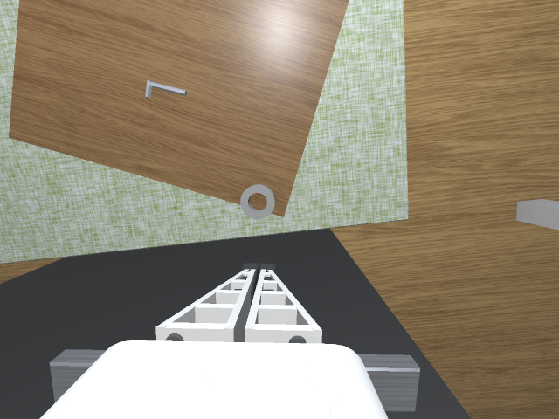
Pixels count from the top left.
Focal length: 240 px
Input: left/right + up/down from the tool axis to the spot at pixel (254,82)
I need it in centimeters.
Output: 2.6 to the left, 20.6 up
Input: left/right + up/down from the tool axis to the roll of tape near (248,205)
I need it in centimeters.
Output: 3.8 to the left, 0.8 up
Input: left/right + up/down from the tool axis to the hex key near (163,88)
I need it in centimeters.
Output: 17.1 to the left, 19.5 up
